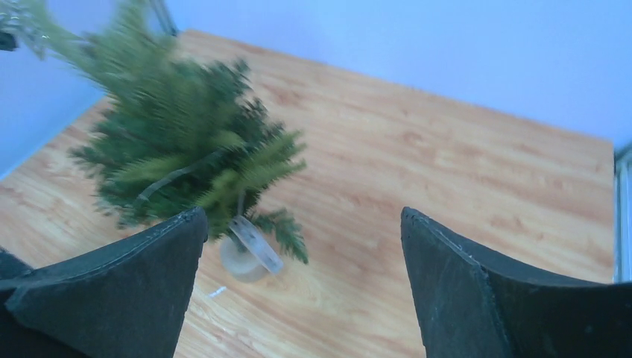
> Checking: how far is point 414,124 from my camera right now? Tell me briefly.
69 cm, roughly.
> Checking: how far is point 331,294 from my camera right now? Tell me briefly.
50 cm, roughly.
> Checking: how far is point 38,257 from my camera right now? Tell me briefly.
56 cm, roughly.
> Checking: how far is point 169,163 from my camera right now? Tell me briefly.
26 cm, roughly.
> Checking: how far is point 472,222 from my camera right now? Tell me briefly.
55 cm, roughly.
